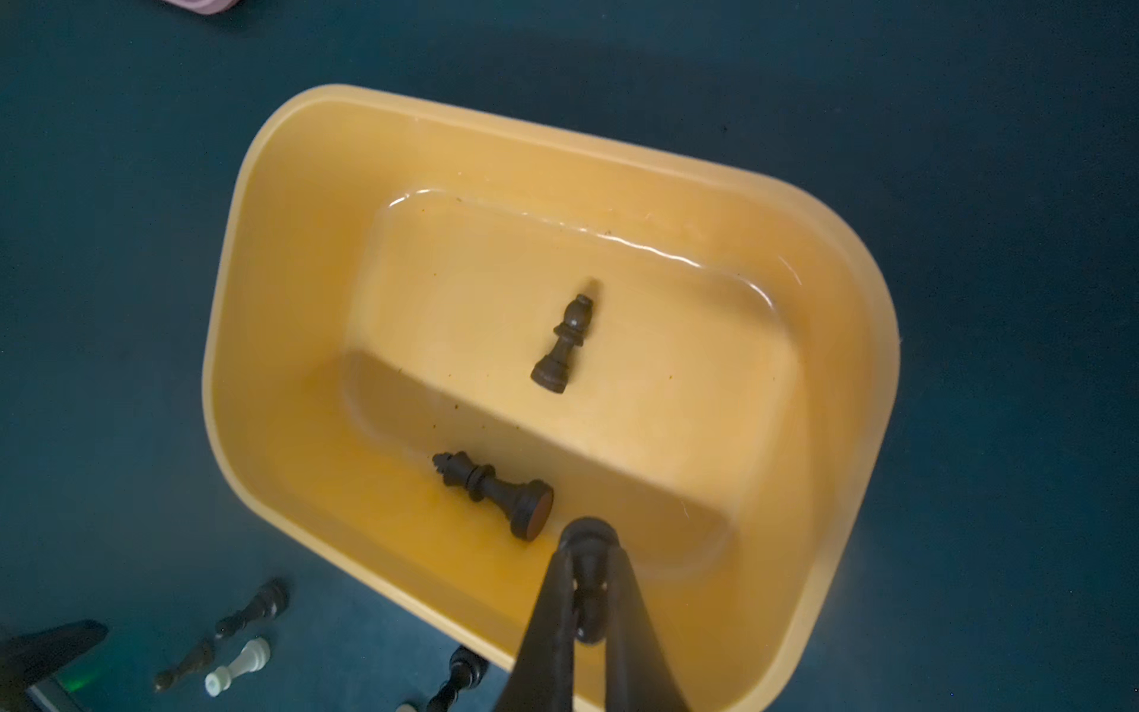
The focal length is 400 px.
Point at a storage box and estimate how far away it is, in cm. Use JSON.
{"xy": [290, 309], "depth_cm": 19.5}
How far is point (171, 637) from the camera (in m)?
0.288
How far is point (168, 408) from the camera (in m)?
0.284
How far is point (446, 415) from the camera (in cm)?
21.5
